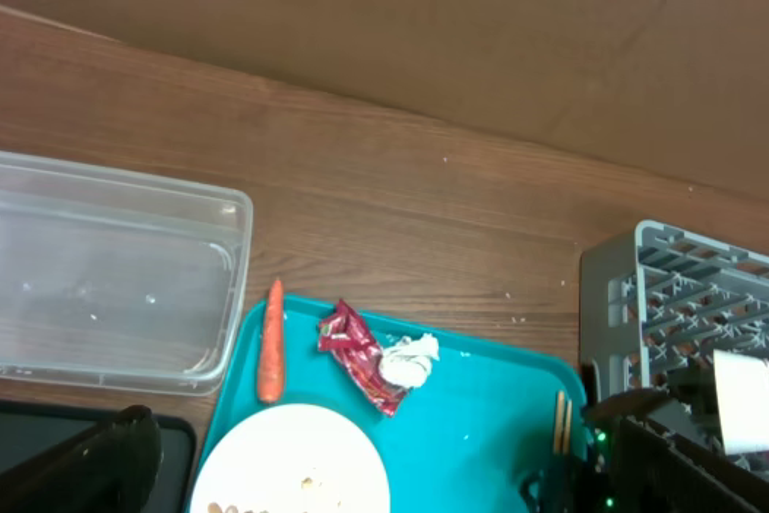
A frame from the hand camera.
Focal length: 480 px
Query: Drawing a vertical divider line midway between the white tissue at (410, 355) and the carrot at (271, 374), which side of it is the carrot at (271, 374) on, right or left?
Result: Left
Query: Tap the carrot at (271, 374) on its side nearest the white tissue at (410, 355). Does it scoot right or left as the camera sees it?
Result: Left
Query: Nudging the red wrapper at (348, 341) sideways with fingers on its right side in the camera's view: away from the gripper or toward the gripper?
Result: Away from the gripper
